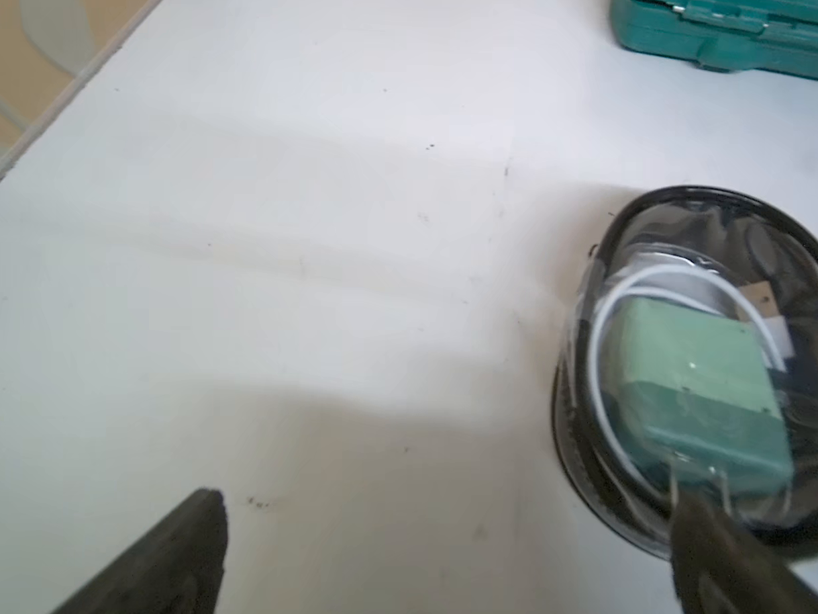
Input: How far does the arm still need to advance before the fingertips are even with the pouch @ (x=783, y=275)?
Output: 2.4 in
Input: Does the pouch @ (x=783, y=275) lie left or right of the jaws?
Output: Right
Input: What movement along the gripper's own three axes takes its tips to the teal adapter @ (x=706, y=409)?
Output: Right by 2.6 in; up by 0.1 in; forward by 1.0 in
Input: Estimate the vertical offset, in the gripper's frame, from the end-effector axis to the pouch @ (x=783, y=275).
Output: Up by 0.8 in
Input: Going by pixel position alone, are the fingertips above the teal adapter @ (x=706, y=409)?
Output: No
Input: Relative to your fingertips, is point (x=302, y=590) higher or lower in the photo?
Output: Lower
